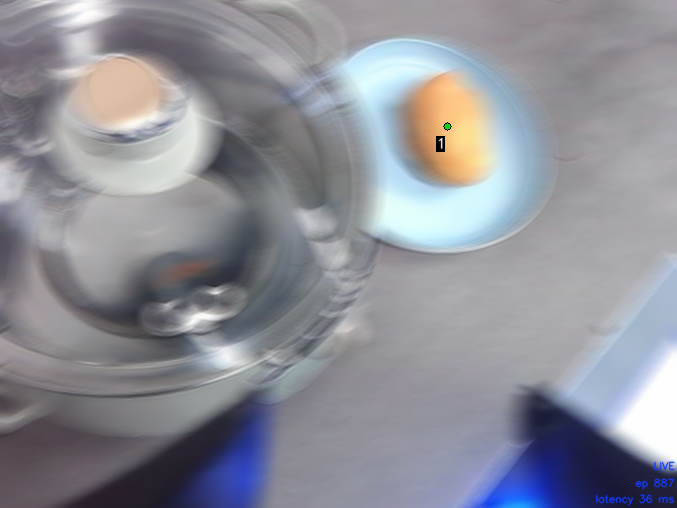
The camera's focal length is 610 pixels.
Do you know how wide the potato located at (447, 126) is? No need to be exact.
0.06 m
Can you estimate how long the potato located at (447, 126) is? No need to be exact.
0.09 m
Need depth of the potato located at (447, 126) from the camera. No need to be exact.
0.47 m
